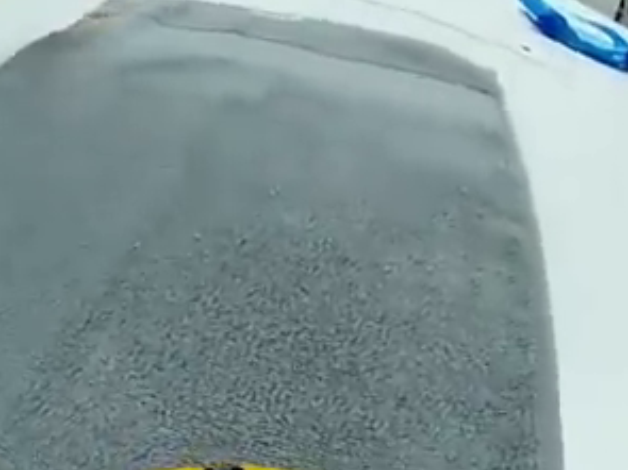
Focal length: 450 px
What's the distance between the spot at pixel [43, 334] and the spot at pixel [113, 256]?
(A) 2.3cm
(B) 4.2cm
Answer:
(B)
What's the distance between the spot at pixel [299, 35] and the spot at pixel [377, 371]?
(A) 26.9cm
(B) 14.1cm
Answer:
(A)
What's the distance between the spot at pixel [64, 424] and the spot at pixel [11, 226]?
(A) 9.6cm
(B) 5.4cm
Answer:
(A)
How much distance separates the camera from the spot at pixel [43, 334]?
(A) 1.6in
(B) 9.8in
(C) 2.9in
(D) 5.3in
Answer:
(D)
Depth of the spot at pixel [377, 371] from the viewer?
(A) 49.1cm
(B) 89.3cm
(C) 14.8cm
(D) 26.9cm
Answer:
(C)
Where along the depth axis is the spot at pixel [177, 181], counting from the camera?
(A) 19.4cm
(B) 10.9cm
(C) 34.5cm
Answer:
(A)
